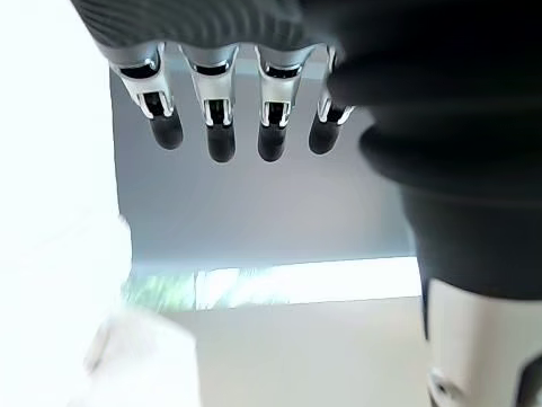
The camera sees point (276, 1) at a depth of 6.8 cm.
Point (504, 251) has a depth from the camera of 6.5 cm.
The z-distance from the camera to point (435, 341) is 8.7 cm.
